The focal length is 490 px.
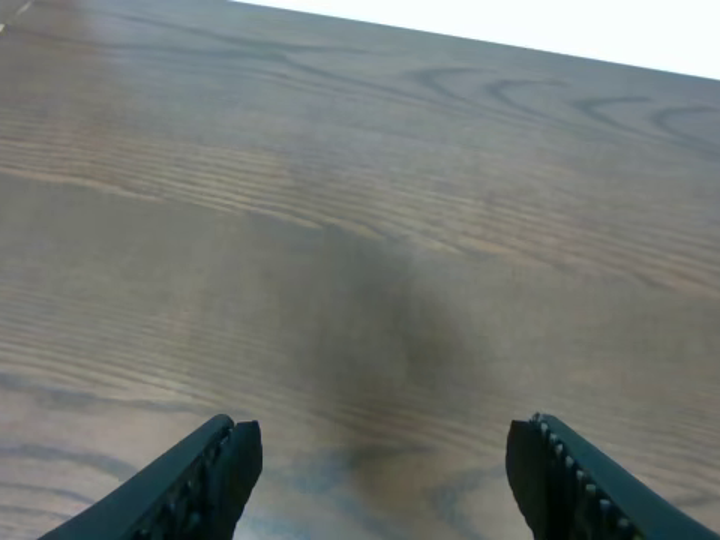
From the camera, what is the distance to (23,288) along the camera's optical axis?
426mm

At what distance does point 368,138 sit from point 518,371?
0.959 feet

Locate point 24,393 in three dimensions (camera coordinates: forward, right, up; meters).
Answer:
(0.380, -0.253, -0.094)

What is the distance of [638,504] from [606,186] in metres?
0.520

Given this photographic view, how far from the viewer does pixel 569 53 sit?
632 mm

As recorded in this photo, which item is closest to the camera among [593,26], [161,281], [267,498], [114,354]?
[267,498]

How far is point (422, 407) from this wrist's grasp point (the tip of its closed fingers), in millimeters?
299

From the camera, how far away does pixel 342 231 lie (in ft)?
1.536

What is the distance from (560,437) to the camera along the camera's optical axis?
0.259ft

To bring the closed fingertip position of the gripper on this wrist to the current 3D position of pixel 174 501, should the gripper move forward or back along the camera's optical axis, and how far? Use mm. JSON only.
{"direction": "back", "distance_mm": 28}

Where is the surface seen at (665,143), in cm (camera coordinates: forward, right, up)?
(54.8, 35.8, 14.9)

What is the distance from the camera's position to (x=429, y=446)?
0.366m

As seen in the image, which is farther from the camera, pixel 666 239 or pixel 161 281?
pixel 666 239

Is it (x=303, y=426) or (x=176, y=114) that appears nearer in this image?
(x=303, y=426)

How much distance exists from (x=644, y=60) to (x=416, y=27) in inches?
12.06

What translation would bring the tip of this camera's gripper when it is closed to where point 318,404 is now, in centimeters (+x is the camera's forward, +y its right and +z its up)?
(28.6, -3.6, -7.1)

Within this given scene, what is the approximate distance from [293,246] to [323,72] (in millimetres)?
257

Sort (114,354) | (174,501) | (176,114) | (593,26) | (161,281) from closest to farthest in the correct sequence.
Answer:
1. (174,501)
2. (114,354)
3. (161,281)
4. (176,114)
5. (593,26)

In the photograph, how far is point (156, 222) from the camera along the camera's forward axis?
0.467 metres

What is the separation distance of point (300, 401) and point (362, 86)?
1.252ft

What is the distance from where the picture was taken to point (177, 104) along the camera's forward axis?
0.554 meters

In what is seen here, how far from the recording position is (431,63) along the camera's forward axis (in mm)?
609

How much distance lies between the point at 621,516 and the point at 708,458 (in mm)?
406

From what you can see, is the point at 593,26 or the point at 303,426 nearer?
the point at 303,426

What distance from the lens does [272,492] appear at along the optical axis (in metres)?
0.347

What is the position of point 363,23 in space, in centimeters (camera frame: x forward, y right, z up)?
(64.8, 0.6, 32.9)

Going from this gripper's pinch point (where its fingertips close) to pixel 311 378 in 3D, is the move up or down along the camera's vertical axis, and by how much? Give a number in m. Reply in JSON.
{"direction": "down", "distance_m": 0.053}
